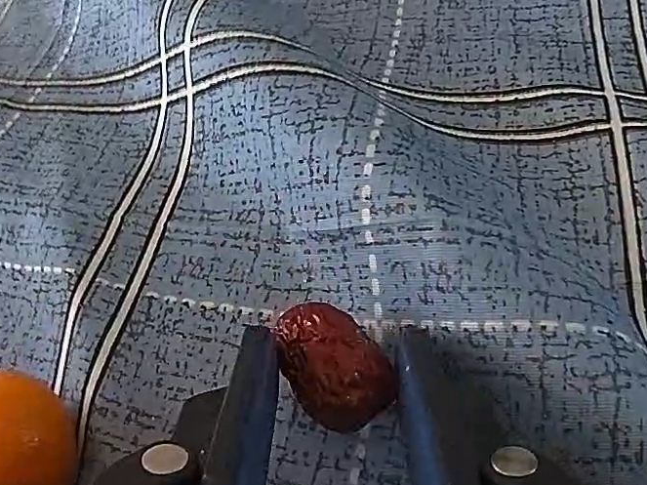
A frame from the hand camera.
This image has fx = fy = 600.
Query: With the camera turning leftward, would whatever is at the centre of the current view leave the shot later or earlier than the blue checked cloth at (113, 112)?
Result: Earlier.
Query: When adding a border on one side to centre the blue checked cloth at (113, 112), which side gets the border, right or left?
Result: Left.
